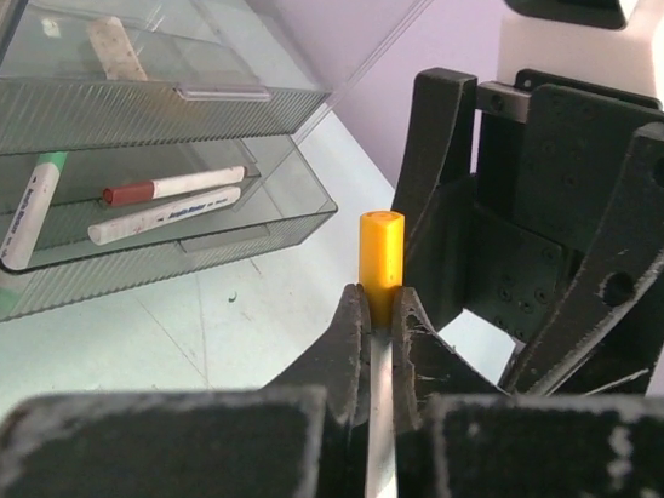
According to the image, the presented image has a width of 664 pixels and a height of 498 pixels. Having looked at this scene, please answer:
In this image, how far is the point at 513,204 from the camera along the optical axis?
17.8 cm

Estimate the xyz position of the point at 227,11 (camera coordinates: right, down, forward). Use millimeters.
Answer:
(-85, -195, 434)

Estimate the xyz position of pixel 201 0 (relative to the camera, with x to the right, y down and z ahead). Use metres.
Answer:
(-0.106, -0.206, 0.439)

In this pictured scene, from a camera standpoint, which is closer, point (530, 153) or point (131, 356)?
point (530, 153)

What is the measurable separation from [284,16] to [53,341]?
0.28m

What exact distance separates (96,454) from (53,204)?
12.59 inches

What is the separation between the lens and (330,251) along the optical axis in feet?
1.84

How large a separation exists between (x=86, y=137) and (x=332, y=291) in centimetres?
29.2

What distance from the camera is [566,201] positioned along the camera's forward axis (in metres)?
0.16

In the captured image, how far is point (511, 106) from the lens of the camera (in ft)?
0.54

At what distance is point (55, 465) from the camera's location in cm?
3.5

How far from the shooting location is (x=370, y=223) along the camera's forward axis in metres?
0.13

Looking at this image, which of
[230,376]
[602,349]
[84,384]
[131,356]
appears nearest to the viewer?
[602,349]

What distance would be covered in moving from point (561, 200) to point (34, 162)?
296 mm

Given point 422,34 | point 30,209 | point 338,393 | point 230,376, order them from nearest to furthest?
point 338,393, point 30,209, point 230,376, point 422,34

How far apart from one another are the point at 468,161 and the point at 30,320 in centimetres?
28.5

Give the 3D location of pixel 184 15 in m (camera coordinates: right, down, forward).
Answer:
(-0.119, -0.192, 0.437)

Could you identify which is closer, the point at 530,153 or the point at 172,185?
the point at 530,153

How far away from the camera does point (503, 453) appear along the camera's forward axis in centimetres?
3.1

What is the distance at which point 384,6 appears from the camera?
0.36 metres

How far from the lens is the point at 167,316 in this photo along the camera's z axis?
1.287 ft

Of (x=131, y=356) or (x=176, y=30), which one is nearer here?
(x=131, y=356)

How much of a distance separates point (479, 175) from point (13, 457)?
17.4 cm
